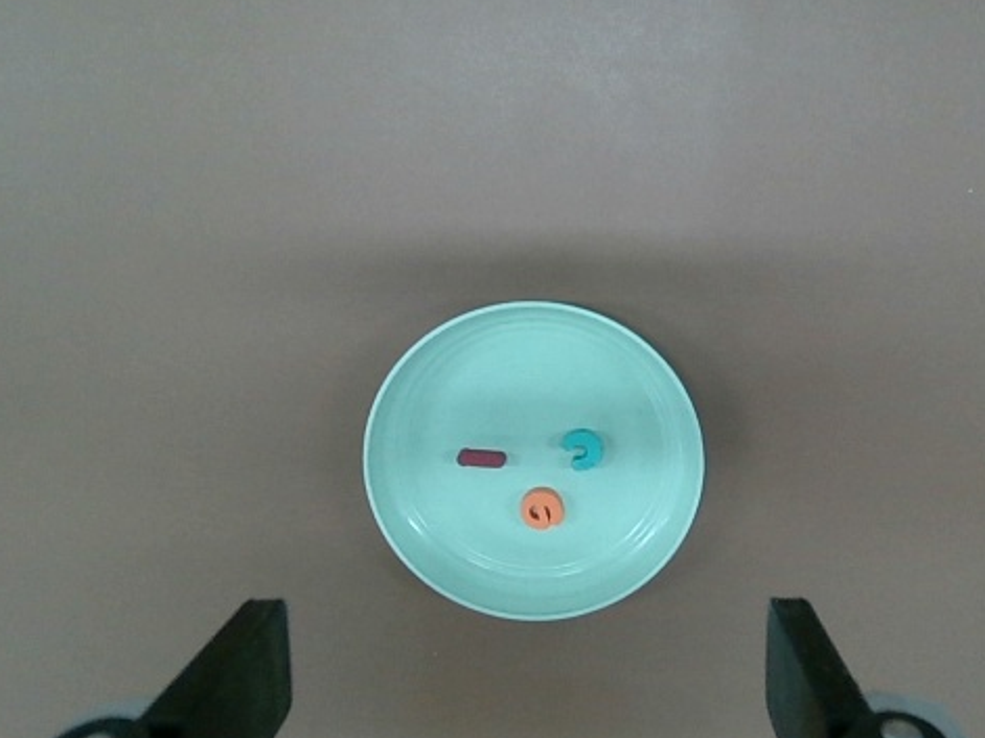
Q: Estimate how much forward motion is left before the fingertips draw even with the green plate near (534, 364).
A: about 12.4 inches
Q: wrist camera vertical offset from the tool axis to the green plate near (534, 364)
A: up by 0.1 inches
